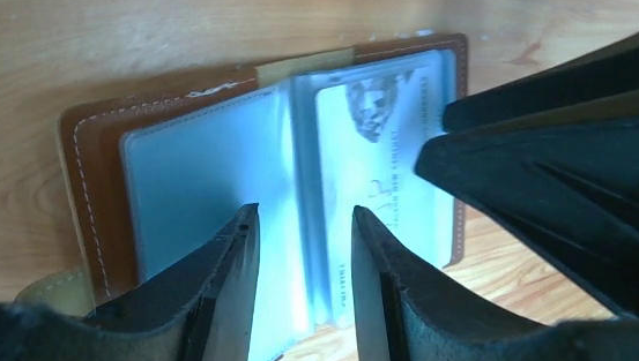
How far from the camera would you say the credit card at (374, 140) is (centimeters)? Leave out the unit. 17.5
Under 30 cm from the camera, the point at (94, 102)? yes
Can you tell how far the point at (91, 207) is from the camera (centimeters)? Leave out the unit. 13.0
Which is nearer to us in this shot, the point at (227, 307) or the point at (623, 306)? point at (227, 307)
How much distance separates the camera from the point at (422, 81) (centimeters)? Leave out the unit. 18.2
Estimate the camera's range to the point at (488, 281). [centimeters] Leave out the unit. 27.2
